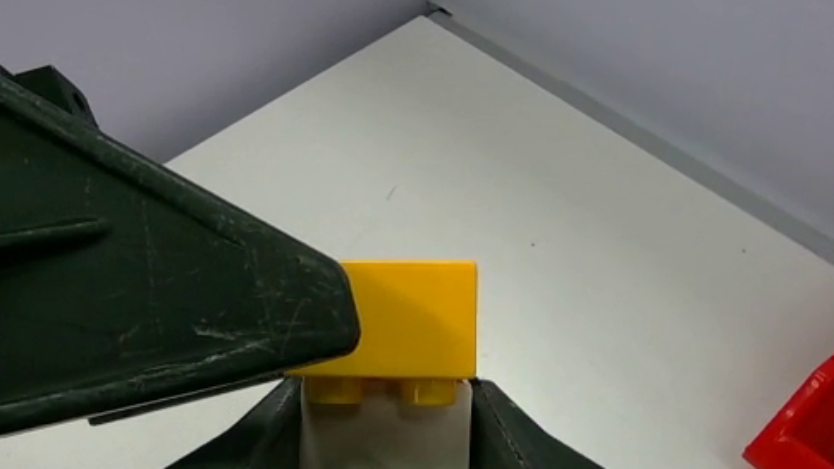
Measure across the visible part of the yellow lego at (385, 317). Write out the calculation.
True size ≈ 2.0 cm
Edge pixels: (384, 381), (386, 261)
Apparent size = √((386 - 384)² + (381 - 261)²) = 120 px
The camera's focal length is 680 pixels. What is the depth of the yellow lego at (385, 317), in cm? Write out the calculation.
Distance from the camera = focal length × true size / apparent size = 680 × 2.0 / 120 = 11.3 cm
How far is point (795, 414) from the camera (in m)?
0.37
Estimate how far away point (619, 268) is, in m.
0.51
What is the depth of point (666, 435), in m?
0.43
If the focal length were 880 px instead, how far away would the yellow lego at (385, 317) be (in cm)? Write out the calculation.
Distance from the camera = focal length × true size / apparent size = 880 × 2.0 / 120 = 14.7 cm
